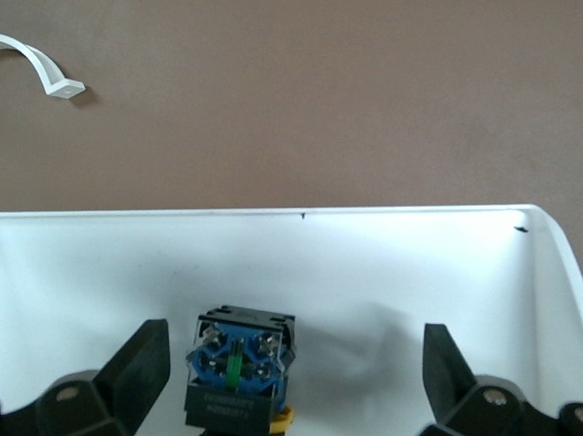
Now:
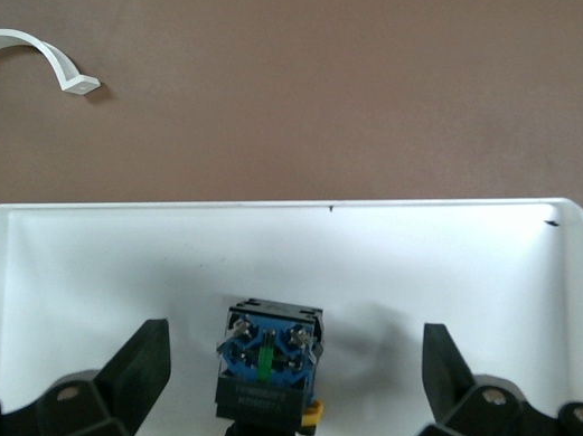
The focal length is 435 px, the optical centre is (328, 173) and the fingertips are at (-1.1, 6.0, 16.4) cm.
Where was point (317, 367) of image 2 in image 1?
[288, 373]
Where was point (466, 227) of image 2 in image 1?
[435, 234]
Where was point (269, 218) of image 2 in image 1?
[240, 226]
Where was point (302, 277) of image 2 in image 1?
[278, 283]
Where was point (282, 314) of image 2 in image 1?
[251, 322]
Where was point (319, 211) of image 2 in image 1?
[291, 218]
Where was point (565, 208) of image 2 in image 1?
[534, 215]
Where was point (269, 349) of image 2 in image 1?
[238, 357]
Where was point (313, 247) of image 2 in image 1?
[285, 254]
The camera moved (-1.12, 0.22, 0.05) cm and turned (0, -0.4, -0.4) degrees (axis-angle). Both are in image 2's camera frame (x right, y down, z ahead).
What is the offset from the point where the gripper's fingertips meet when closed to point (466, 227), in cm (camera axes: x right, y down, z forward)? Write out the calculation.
In image 1: (435, 234)
Lens distortion: small
Without the rotation = (435, 234) rotated by (0, 0.4, 0.4) degrees = (438, 235)
Disparity in x = 438 − 466 = -28 px
Pixels from centre = 438 − 328 = 110 px
Depth = (focal length × move right − pixels from centre × move ahead) / disparity = (435 × (-1.12) − 110 × 0.05) / (-28) = (-487.2 − 5.5) / (-28) = -492.7 / (-28) = 17.6 cm
Right of the camera = (x − centre x) × depth / focal length = (466 − 328) × 17.6 / 435 = 5.6 cm
Down from the camera = (y − centre y) × depth / focal length = (227 − 173) × 17.6 / 435 = 2.2 cm
From the fingertips = (right, down, depth) − fingertips = (5.6, 2.2, 17.6) − (-1.1, 6.0, 16.4) = (6.7, -3.8, 1.2) cm
Is that point where the fingertips would close? no
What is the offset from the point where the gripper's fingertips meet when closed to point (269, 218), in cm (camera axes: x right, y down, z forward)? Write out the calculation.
In image 1: (240, 226)
Lens distortion: small
Without the rotation = (240, 226) rotated by (0, 0.4, 0.4) degrees = (243, 225)
Disparity in x = 243 − 269 = -26 px
Pixels from centre = 243 − 328 = -85 px
Depth = (focal length × move right − pixels from centre × move ahead) / disparity = (435 × (-1.12) − (-85) × 0.05) / (-26) = (-487.2 − (-4.25)) / (-26) = -482.95 / (-26) = 18.6 cm
Right of the camera = (x − centre x) × depth / focal length = (269 − 328) × 18.6 / 435 = -2.5 cm
Down from the camera = (y − centre y) × depth / focal length = (218 − 173) × 18.6 / 435 = 1.9 cm
From the fingertips = (right, down, depth) − fingertips = (-2.5, 1.9, 18.6) − (-1.1, 6.0, 16.4) = (-1.4, -4.1, 2.2) cm
Is that point where the fingertips would close? no
